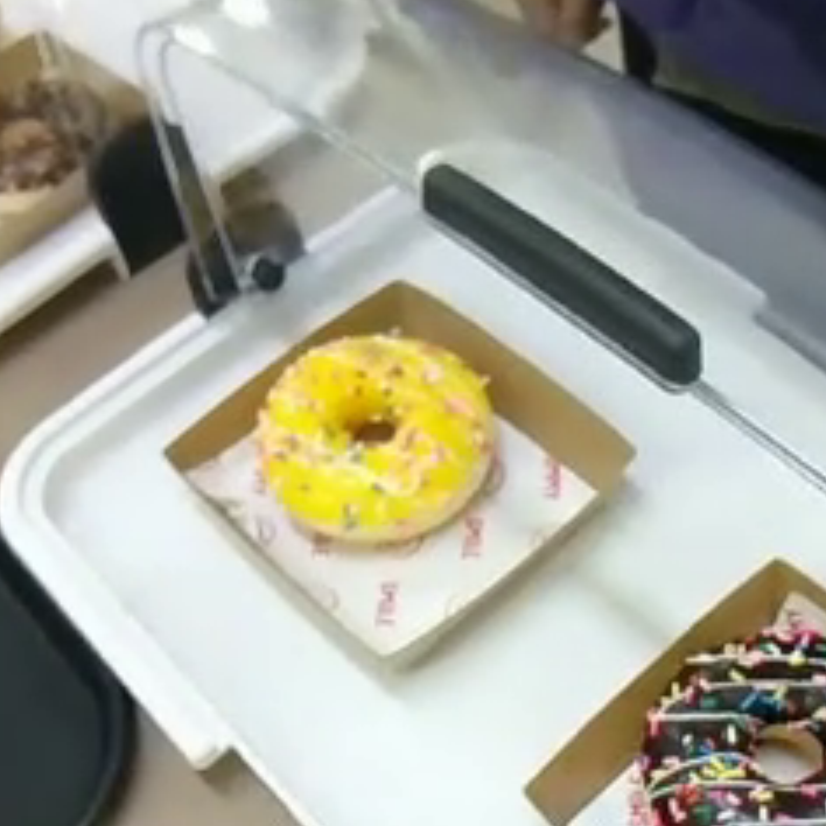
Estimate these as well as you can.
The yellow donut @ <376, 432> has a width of 9.2 cm.
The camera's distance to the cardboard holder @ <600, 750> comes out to 42.7 cm.
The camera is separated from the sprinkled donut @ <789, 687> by 41.0 cm.
